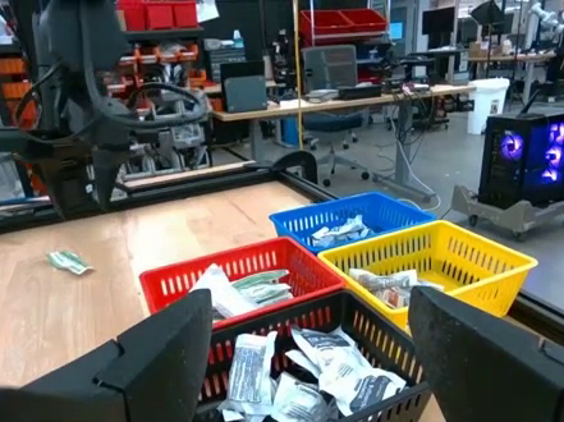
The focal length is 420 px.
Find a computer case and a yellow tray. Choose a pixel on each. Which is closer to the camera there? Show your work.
Computer case: at (532, 147), depth ≈ 216.2 cm
Yellow tray: at (478, 269), depth ≈ 38.8 cm
Comparison: 38.8 < 216.2
Closer: yellow tray
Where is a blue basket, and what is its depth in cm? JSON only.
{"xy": [388, 215], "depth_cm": 50.3}
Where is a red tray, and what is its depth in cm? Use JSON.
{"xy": [274, 255], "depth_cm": 42.1}
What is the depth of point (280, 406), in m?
0.258
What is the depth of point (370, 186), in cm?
326.9
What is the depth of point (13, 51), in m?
2.300
